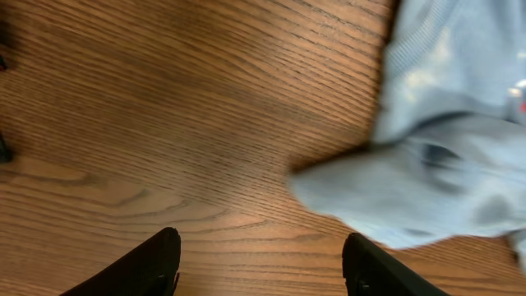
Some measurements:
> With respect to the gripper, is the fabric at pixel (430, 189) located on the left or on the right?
My answer: right.
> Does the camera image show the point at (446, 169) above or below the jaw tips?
The point at (446, 169) appears above the jaw tips in the camera image.
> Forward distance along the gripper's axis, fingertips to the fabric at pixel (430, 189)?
10 centimetres more.
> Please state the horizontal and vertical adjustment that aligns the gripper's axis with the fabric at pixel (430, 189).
You'd move 13 centimetres to the right and 5 centimetres down.
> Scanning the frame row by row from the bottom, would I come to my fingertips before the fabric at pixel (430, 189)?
Yes.
